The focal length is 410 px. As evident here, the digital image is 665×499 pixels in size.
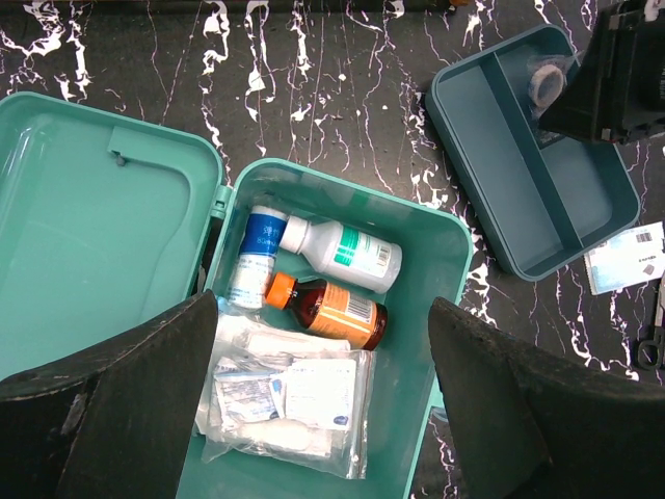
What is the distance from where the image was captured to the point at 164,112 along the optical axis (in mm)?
351

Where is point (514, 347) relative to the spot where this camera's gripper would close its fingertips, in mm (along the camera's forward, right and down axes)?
(-56, 46, 3)

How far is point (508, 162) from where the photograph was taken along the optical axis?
40.5cm

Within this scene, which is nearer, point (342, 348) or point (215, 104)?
point (342, 348)

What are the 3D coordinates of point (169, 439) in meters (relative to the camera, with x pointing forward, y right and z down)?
(0.107, -0.041, 0.049)

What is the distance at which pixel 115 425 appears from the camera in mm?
80

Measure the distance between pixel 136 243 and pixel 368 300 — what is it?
0.184 metres

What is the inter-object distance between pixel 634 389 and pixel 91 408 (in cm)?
9.3

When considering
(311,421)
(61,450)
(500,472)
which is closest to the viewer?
(61,450)

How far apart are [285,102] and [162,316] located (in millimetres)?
295

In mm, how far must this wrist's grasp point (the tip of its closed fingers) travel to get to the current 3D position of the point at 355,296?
194

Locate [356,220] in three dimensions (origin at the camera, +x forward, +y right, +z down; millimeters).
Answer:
(337, 26, -26)

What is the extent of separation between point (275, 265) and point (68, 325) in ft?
0.520

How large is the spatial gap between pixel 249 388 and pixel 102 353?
21.3 centimetres

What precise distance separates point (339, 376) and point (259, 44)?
0.296m

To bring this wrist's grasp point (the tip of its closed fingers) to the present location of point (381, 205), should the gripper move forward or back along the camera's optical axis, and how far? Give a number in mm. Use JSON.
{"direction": "forward", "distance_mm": 123}

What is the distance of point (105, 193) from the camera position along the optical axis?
268mm

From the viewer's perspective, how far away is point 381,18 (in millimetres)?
386

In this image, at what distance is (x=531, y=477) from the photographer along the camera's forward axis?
0.074 metres

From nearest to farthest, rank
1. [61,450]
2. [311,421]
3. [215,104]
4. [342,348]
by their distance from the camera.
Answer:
1. [61,450]
2. [311,421]
3. [342,348]
4. [215,104]

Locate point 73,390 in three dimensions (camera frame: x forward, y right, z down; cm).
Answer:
(6.7, -4.2, 2.3)

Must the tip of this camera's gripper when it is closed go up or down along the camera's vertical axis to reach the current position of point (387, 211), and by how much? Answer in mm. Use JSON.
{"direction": "up", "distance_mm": 48}

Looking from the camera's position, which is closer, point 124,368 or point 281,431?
point 124,368

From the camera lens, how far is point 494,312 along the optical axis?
0.401 metres

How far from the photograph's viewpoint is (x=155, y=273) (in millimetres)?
257

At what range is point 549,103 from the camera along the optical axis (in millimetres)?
395
